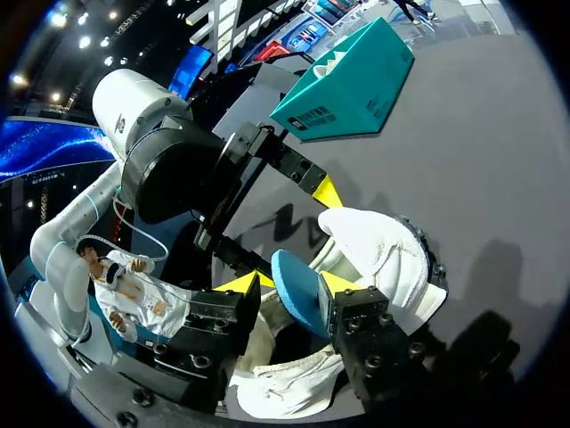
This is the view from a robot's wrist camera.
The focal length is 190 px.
From where the camera stands, is point (245, 68) or point (388, 80) closer?
Answer: Point (388, 80)
From where the camera stands, is point (132, 221) or point (193, 81) closer?
Answer: Point (132, 221)
From where the camera stands, is point (228, 131) or point (385, 212) closer?
Answer: Point (385, 212)
Would point (261, 119) be more than 1.2 metres from the camera in this shot? True or false?
Answer: True
What is the distance between point (388, 80) and point (385, 212), measured point to point?
Answer: Approx. 0.28 metres
Calculate the distance from point (193, 81) to point (245, 68).
Answer: Approx. 3.92 metres
What is the Euclidean distance between point (261, 119) and point (228, 131)?
Answer: Approx. 0.47 metres
